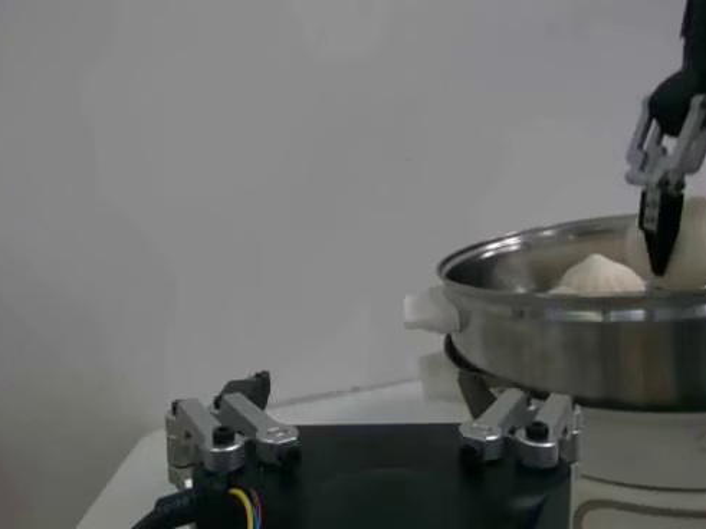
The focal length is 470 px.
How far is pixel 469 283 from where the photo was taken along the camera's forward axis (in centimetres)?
46.6

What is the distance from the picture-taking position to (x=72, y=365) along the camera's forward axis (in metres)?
0.695

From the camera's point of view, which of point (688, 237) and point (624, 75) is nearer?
point (688, 237)

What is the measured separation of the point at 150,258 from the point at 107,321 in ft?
0.389

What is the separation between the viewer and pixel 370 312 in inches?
27.59

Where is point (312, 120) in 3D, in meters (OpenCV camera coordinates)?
(-0.055, -0.197, 0.645)

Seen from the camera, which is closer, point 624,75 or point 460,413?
point 460,413

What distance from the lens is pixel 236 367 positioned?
2.319 ft

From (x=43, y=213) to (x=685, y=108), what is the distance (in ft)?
2.400

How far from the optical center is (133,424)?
71.6cm

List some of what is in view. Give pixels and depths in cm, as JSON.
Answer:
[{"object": "bun", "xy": [703, 242], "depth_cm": 30.2}, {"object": "steamer", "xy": [594, 324], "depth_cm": 28.3}]

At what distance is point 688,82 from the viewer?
271mm

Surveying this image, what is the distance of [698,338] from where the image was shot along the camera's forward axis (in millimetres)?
263

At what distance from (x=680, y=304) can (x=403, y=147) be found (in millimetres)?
450

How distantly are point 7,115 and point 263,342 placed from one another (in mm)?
469

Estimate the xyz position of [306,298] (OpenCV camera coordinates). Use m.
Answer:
(-0.068, 0.050, 0.693)

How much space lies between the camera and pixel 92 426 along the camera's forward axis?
71.5cm

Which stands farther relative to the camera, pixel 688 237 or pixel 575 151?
pixel 575 151
